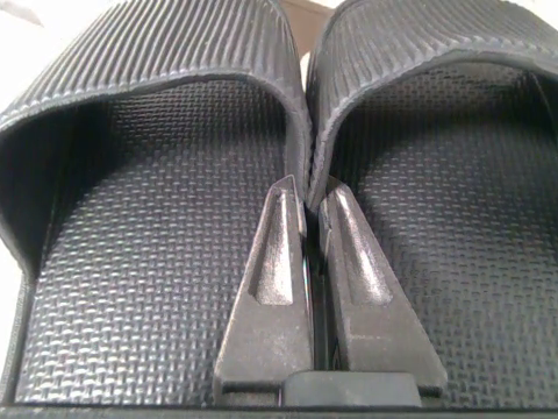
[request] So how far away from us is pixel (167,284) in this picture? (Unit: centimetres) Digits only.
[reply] 16.5
